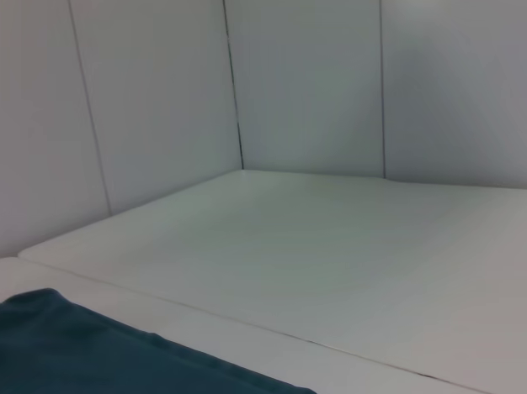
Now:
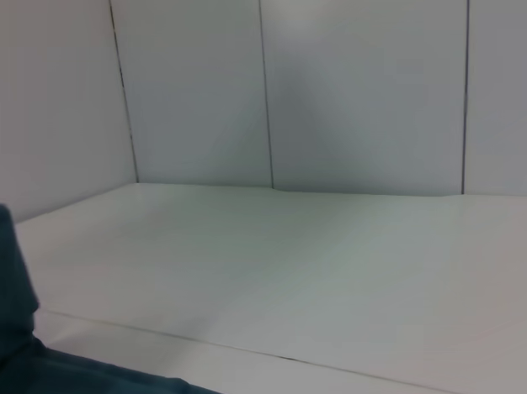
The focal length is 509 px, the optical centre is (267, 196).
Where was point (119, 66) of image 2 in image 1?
[229, 52]
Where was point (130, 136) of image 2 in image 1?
[238, 123]
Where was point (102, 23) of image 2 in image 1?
[214, 8]
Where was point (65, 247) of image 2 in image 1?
[177, 233]
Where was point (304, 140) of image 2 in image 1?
[422, 127]
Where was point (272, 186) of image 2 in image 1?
[384, 176]
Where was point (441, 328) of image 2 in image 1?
out of view
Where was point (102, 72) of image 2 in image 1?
[212, 59]
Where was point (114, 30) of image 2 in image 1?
[225, 16]
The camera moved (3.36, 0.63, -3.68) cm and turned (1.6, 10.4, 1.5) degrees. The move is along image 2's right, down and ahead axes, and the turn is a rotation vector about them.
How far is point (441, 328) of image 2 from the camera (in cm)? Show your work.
Match in image 1: out of view, so can't triangulate
Estimated depth ~ 50.9 cm
